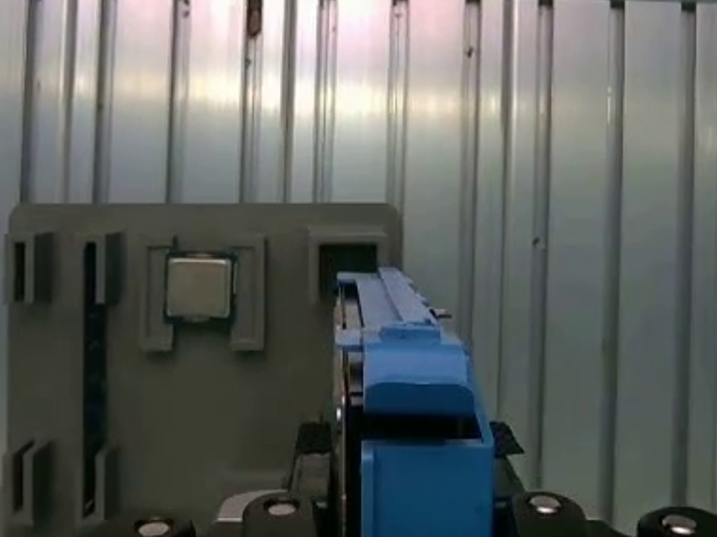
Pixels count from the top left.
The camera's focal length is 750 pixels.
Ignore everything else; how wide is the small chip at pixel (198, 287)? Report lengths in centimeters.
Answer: Close to 3.4 cm.
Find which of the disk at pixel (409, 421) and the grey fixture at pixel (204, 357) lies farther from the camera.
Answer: The grey fixture is further away.
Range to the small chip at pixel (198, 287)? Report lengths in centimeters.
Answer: Approximately 38.2 cm.
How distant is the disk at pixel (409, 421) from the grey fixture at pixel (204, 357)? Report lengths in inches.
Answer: It's about 11.2 in.
